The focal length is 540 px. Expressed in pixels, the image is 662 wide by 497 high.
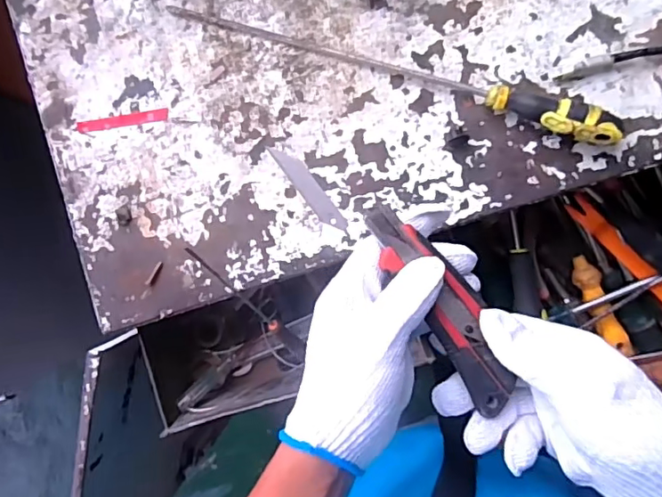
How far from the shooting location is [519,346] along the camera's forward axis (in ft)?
1.09

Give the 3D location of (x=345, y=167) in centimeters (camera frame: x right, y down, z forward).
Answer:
(1.2, -7.1, 46.8)

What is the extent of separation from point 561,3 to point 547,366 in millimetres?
300

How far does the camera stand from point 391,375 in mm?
319

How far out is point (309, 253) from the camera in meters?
0.48

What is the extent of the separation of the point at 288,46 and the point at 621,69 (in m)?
0.27

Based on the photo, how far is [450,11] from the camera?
0.45 m

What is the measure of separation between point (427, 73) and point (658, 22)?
0.19 metres

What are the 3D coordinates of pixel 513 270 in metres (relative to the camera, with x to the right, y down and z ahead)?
(0.179, 0.020, 0.553)

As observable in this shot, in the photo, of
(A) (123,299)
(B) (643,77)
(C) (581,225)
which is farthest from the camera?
(C) (581,225)

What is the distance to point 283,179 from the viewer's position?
1.553ft

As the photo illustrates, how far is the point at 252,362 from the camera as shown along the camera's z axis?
2.017 feet

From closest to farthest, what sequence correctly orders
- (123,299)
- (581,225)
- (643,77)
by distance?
(643,77) → (123,299) → (581,225)

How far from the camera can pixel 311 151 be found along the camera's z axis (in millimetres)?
468

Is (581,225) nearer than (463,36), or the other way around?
(463,36)

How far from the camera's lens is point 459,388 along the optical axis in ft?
1.24

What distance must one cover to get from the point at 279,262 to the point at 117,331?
168 millimetres

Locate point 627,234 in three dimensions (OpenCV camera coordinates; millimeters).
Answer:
(279, -15, 536)

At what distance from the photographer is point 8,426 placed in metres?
1.42

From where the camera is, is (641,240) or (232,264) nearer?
(232,264)

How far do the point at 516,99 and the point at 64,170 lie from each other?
1.328ft

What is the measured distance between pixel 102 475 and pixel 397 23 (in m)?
0.54

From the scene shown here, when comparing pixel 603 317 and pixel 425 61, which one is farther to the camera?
pixel 603 317
